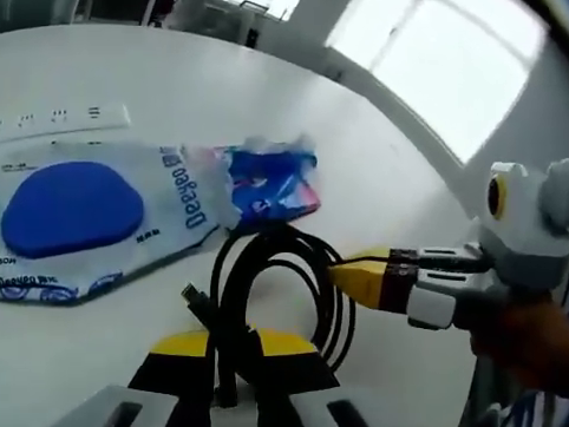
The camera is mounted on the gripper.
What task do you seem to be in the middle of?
I seem to be handling or tidying a coiled cable with two grippers.
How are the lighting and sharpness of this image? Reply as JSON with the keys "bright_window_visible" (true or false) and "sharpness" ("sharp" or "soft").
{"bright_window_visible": true, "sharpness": "soft"}
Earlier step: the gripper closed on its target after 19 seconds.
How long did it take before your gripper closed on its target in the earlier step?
19 seconds
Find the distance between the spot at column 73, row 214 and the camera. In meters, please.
0.131 m
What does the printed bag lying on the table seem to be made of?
It seems to be made of thin, flexible plastic.
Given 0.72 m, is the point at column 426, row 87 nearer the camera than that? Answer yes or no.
no
